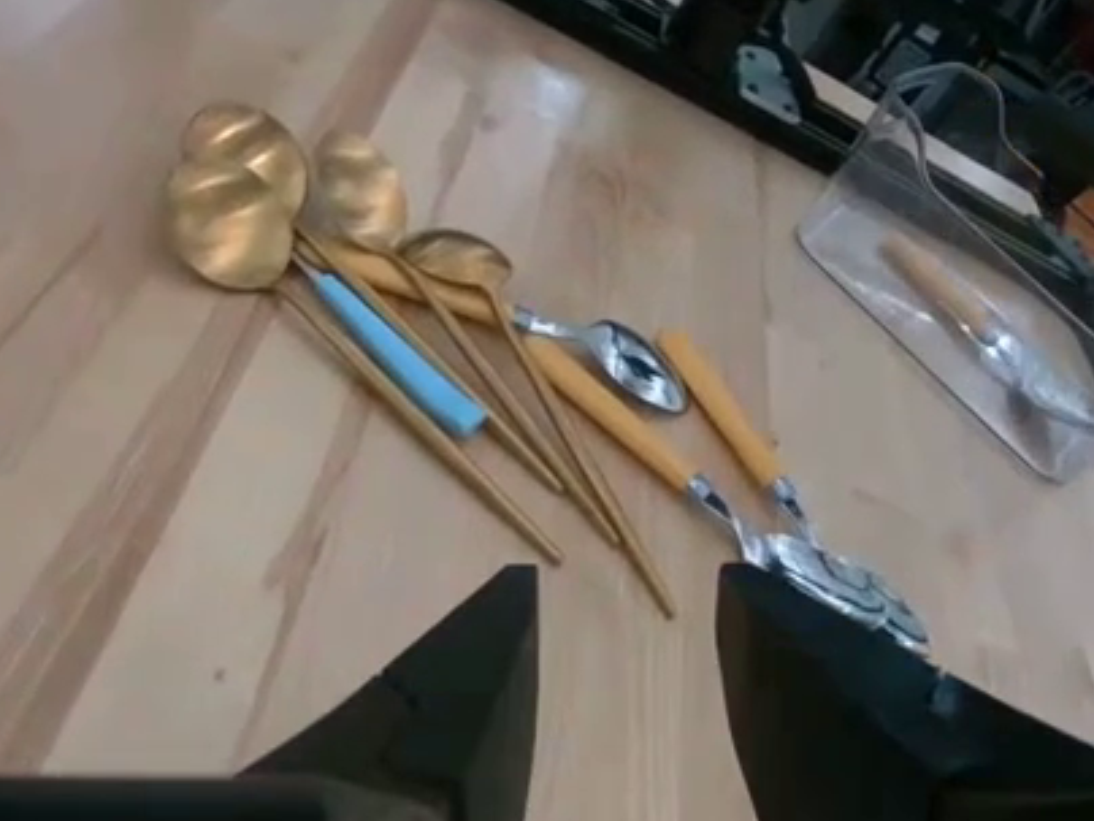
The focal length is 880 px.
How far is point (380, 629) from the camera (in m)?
0.280
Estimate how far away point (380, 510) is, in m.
0.307
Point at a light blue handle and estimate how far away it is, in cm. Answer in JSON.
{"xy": [437, 396], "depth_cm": 33.9}
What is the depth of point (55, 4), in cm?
39.2
